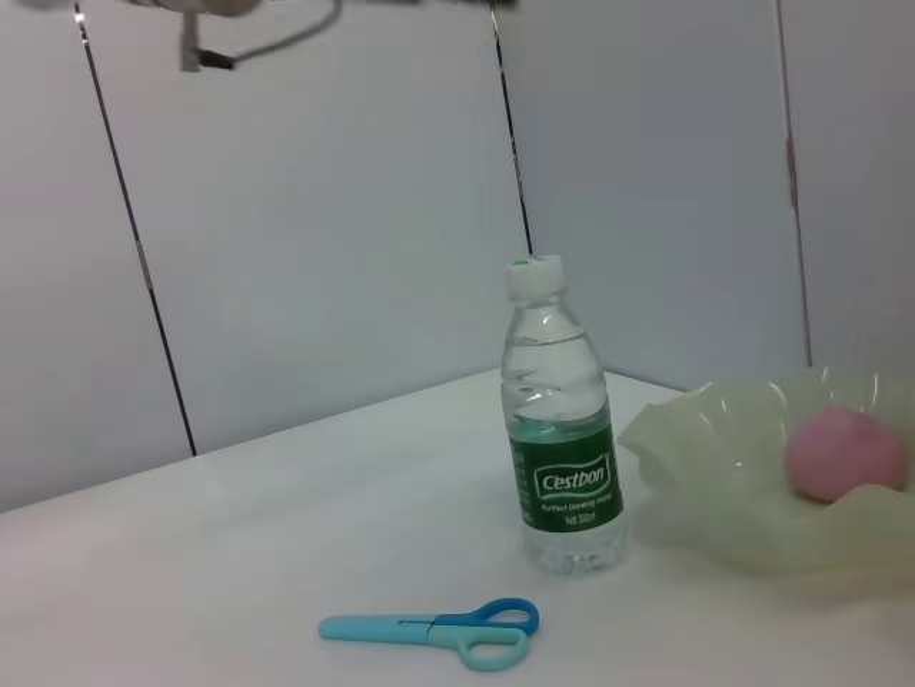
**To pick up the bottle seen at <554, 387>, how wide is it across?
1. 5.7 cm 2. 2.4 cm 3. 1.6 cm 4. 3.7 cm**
1

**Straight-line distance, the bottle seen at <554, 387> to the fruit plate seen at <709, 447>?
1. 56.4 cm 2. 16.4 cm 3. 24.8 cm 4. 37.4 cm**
2

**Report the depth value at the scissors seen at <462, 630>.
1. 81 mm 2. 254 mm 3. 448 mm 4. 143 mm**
3

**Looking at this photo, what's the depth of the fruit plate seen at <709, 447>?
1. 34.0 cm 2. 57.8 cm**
2

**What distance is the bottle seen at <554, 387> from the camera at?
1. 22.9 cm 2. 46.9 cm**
2

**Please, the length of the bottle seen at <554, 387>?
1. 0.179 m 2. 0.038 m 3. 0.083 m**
1

